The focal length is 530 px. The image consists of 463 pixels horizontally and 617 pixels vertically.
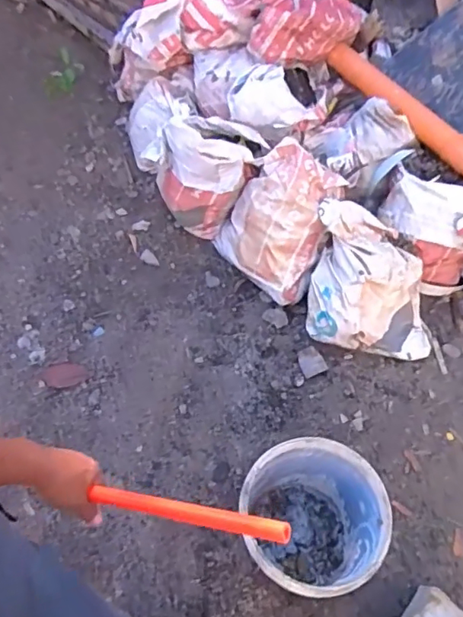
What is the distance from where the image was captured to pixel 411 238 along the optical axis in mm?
1634

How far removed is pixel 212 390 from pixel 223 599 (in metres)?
0.548

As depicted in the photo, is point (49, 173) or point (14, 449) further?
point (49, 173)

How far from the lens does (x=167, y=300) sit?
1759mm

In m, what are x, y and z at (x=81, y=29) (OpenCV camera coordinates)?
(-0.673, -1.253, 2.397)

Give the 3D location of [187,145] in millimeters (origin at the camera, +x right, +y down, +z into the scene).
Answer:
(-135, -498, 1640)

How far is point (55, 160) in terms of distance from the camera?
2.039 metres

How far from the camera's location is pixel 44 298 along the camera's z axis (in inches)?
68.57

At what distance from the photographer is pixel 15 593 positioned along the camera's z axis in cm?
29.2

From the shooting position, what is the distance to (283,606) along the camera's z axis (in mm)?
1256

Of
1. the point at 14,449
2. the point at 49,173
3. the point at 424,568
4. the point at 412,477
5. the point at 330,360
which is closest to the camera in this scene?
the point at 14,449

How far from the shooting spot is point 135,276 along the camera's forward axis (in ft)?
5.923

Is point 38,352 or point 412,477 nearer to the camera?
point 412,477

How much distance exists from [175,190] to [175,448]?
2.745 feet

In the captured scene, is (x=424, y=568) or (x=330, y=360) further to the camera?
(x=330, y=360)

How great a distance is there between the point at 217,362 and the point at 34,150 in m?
1.189

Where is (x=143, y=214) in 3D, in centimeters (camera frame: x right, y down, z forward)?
(-32.1, -34.2, 193.9)

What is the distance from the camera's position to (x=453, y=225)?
5.181 ft

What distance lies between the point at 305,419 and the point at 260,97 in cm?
101.4

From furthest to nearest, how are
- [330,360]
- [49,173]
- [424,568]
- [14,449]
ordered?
[49,173]
[330,360]
[424,568]
[14,449]

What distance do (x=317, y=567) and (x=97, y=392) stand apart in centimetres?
77.4

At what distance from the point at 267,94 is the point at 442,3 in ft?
2.281

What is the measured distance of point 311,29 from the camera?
1.723m
